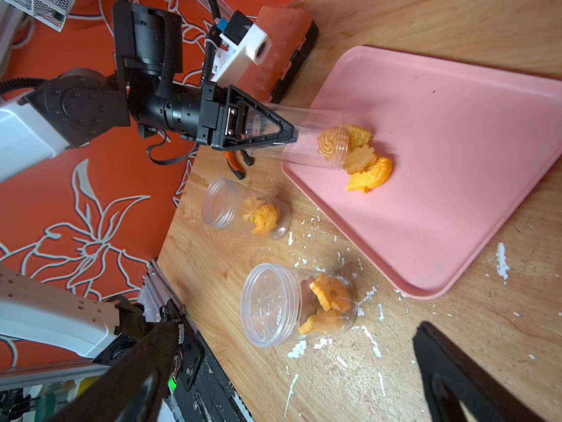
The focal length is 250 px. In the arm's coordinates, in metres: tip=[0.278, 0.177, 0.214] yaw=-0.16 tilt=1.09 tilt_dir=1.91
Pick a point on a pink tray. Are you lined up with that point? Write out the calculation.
Pink tray: pixel (466, 150)
Spot straight below the gripper: (441, 326)
Error right in the image: about 0.058 m
Error up in the image: about 0.152 m
Image right, in the arm's axes = (cos(yaw), sin(yaw)) = (cos(-0.16), sin(-0.16)) = (0.987, -0.159)
Image up, in the arm's axes = (-sin(yaw), cos(yaw)) = (0.159, 0.987)
Move = error right * image right + error up * image up = 0.058 * (0.987, -0.159) + 0.152 * (0.159, 0.987) = (0.081, 0.141) m
New position = tip + move = (0.278, 0.177) + (0.081, 0.141) = (0.359, 0.318) m
Distance to move = sqrt(0.081^2 + 0.141^2) = 0.163 m
Lined up (within 0.02 m)? 0.163 >= 0.02, so no
